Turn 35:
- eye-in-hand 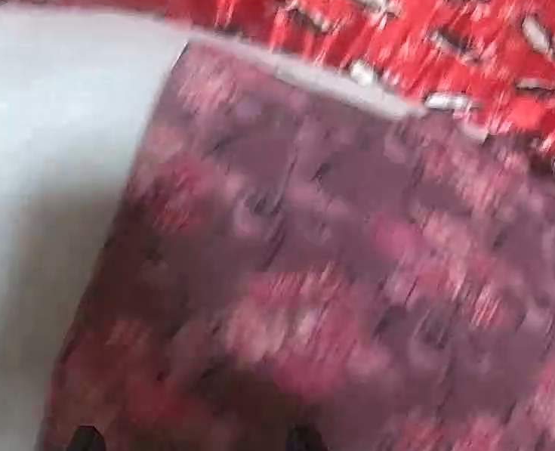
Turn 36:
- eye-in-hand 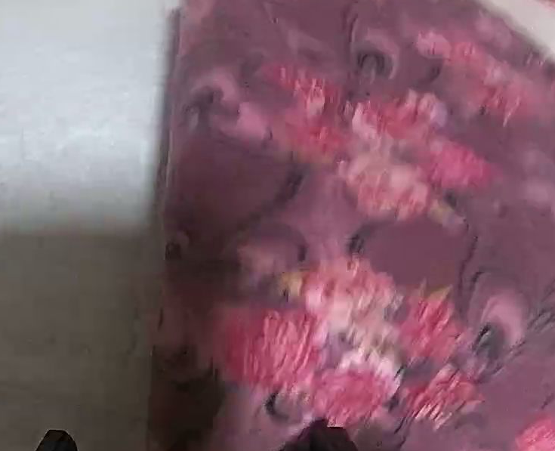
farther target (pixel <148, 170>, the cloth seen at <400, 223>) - pixel <148, 170>
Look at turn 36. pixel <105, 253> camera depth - 18.8 centimetres
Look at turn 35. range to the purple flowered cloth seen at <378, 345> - 20.0 centimetres
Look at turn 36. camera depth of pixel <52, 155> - 20.7 centimetres
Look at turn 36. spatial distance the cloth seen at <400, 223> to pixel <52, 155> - 16.0 centimetres
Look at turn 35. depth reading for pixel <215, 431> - 16.3 centimetres
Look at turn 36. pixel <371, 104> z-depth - 19.5 centimetres
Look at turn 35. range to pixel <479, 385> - 19.7 centimetres
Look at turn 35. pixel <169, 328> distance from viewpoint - 18.6 centimetres
